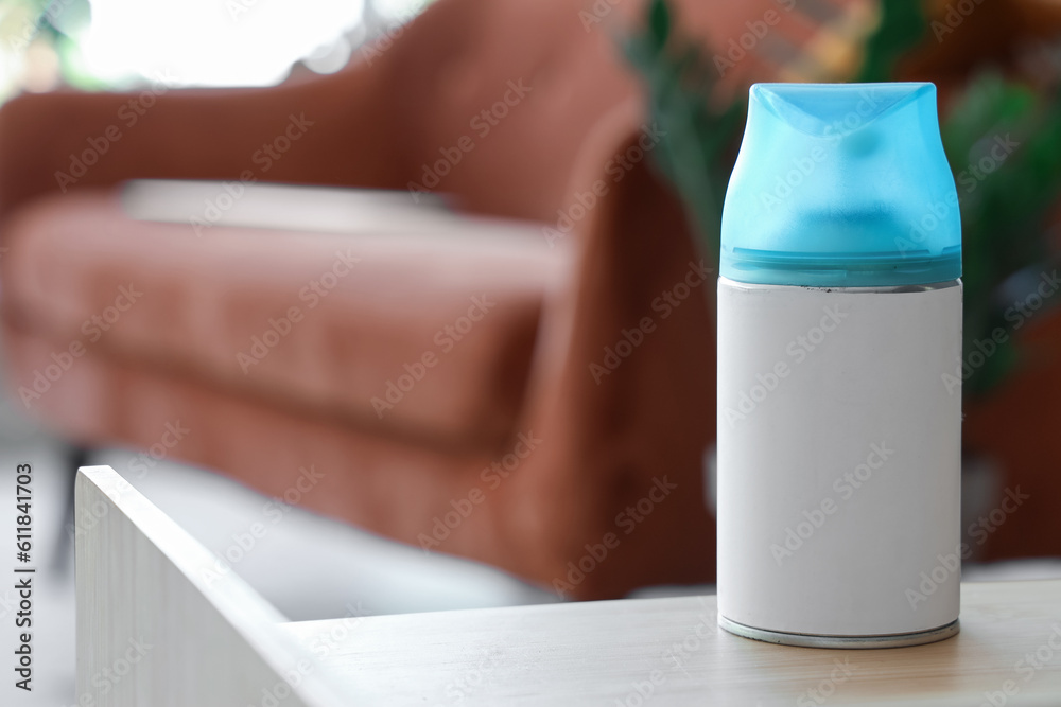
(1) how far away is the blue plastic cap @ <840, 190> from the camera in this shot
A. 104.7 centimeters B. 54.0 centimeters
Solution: B
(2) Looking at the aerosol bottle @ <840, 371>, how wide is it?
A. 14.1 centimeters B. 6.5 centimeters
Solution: B
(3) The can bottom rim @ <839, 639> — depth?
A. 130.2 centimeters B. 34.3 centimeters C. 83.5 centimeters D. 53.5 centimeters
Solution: D
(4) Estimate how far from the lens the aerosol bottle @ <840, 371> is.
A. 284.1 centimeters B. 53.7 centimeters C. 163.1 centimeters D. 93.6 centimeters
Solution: B
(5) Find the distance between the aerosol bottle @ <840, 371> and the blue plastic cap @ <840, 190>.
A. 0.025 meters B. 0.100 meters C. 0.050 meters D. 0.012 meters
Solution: C
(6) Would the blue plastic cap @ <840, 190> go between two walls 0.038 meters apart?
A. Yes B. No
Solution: B
